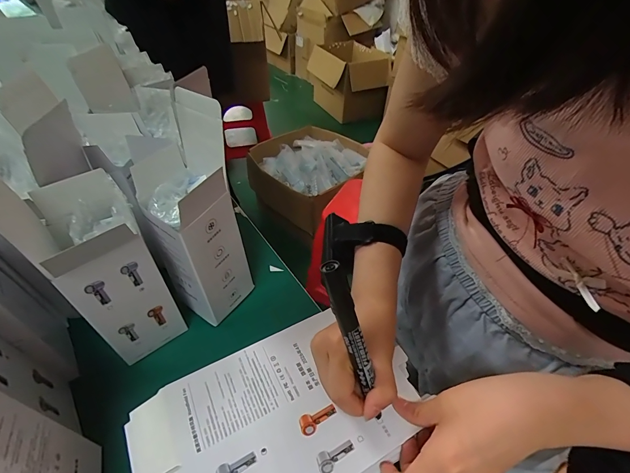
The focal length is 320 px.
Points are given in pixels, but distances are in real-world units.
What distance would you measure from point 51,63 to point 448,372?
0.657 meters

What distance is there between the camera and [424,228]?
0.396 meters

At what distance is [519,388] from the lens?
0.745 ft

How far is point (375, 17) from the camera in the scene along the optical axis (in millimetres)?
2404

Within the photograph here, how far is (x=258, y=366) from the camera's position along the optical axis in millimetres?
303

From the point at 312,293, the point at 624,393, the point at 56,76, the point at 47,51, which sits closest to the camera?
the point at 624,393

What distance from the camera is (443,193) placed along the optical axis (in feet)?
1.309

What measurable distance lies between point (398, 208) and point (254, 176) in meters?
1.159

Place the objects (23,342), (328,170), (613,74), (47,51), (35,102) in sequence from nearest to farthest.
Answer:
(613,74), (23,342), (35,102), (47,51), (328,170)

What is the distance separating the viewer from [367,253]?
0.326 m

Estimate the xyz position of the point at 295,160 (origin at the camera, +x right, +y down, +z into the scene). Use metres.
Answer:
(-0.098, -0.382, 1.610)

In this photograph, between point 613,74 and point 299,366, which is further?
point 299,366

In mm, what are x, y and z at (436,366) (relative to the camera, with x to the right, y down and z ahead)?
(146, 156, 386)

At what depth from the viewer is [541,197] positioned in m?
0.219

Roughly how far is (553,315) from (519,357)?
0.058 m

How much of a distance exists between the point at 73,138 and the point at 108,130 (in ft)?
0.292

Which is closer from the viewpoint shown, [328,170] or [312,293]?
[312,293]

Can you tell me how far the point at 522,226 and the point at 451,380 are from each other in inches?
7.51

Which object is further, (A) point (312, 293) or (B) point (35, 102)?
(A) point (312, 293)

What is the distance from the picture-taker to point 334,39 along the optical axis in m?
2.351

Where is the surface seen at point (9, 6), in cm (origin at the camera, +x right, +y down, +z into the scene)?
(-115.9, -87.3, 122.2)

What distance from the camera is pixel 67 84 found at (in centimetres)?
50.1

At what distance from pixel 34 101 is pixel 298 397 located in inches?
15.12
